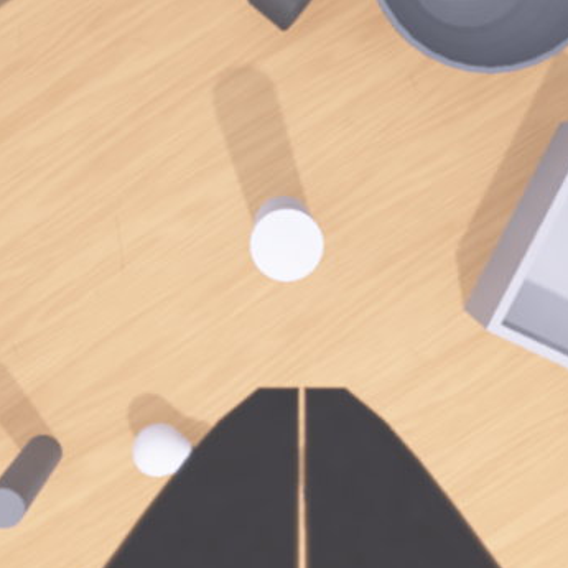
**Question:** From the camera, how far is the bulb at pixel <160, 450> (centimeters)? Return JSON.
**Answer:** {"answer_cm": 35.7}

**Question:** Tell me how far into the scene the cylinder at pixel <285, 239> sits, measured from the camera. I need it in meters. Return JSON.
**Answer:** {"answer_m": 0.287}

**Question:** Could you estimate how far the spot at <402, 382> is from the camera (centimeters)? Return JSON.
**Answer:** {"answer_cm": 38.0}

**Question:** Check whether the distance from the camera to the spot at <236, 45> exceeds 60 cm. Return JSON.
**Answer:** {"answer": false}

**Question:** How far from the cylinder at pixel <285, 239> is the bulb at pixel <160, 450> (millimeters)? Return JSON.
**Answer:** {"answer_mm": 145}

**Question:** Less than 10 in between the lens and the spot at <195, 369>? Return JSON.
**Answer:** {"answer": false}

